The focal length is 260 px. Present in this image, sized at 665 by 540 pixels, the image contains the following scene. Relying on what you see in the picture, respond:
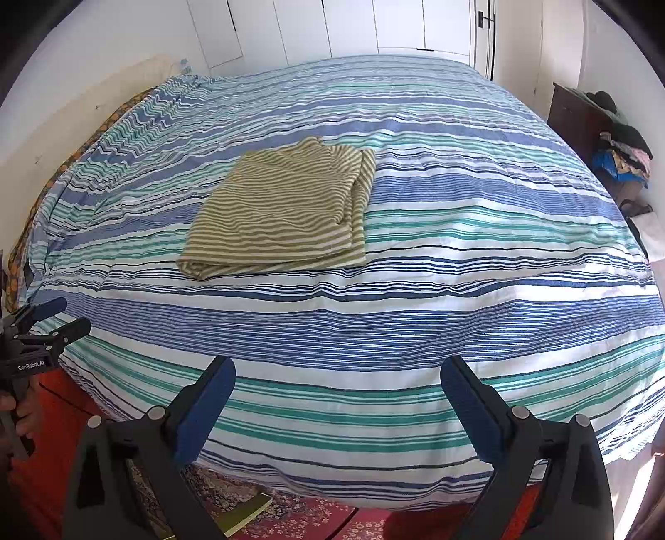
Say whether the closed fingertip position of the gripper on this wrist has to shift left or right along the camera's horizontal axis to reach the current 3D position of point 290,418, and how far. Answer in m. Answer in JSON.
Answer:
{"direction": "left", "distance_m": 0.034}

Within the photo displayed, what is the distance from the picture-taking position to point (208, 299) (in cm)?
23.8

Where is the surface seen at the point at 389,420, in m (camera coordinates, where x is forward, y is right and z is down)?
(0.156, 0.037, 0.094)

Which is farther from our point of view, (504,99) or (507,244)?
(504,99)

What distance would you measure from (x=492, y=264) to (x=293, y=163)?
285 millimetres

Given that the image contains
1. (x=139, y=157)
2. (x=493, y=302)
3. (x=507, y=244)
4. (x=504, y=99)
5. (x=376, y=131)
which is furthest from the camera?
(x=139, y=157)

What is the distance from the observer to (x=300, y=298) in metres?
0.222

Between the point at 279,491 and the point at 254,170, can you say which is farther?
the point at 254,170

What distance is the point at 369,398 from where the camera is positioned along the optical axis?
0.550 ft

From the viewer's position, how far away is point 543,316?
174 mm

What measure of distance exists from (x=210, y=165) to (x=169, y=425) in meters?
0.511

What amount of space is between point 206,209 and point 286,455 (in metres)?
0.283

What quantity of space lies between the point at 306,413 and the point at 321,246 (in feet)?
0.446

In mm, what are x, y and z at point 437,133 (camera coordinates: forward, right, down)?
(376, 184, -272)

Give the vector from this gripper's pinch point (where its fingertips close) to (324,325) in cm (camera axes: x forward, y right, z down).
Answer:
(7.7, -1.0, -0.3)

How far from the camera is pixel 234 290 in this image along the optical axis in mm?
237

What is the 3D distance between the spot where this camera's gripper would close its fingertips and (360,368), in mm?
61

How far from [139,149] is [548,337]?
1197 mm

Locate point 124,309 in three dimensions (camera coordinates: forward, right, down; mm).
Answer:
(255, -285, 34)

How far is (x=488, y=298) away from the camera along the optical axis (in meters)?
0.194

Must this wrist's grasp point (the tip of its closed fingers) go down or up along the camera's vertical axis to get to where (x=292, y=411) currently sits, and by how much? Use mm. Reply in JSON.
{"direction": "down", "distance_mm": 57}

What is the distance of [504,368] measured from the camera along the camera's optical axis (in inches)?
6.20

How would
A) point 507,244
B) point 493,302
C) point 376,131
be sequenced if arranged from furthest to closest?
point 376,131
point 507,244
point 493,302

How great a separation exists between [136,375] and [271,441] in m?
0.182

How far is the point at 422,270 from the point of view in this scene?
22.4cm

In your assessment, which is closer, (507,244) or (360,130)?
(507,244)

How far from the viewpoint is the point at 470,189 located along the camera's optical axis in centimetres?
28.1
